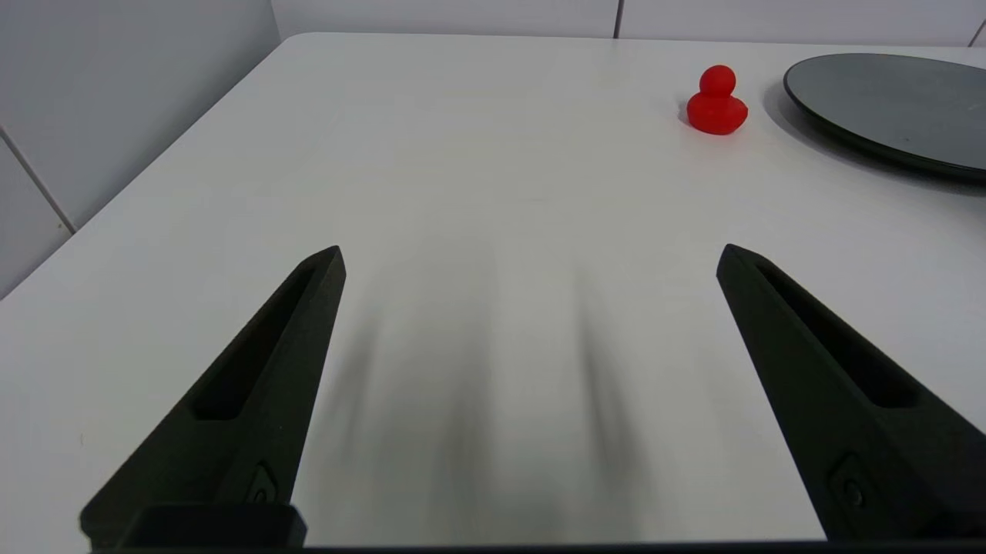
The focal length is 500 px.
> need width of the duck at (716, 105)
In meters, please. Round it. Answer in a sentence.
The real width of the duck at (716, 105) is roughly 0.04m.
